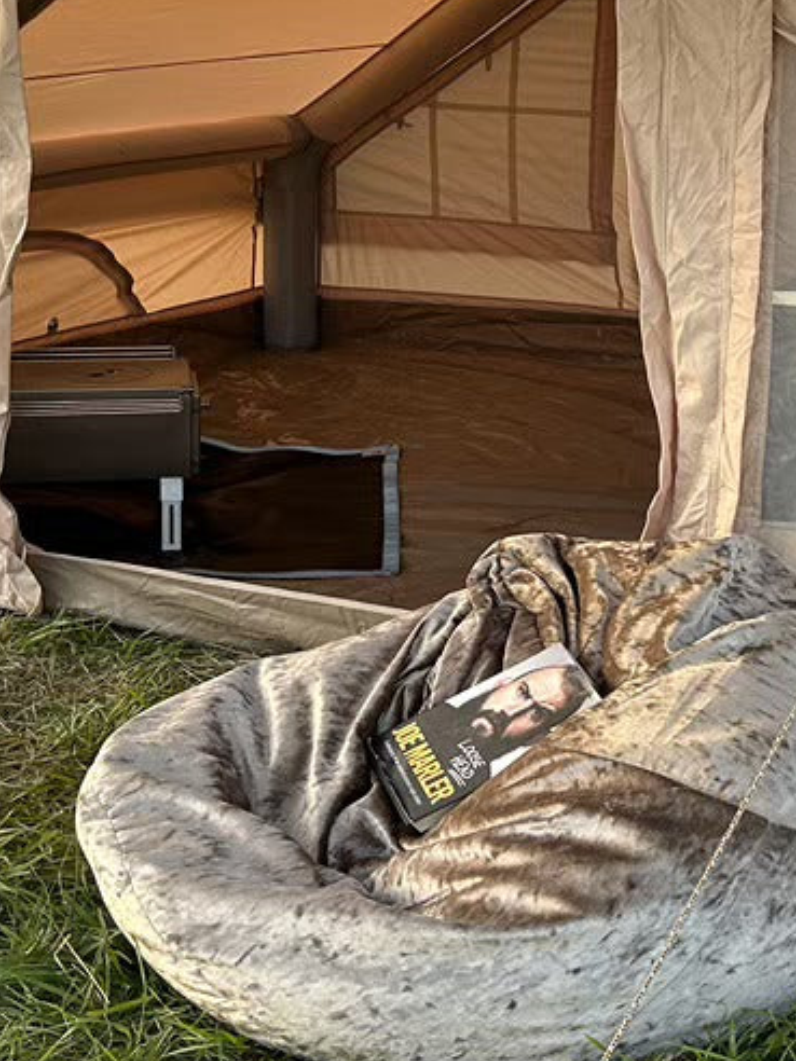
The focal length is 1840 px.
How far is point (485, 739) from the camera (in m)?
2.590
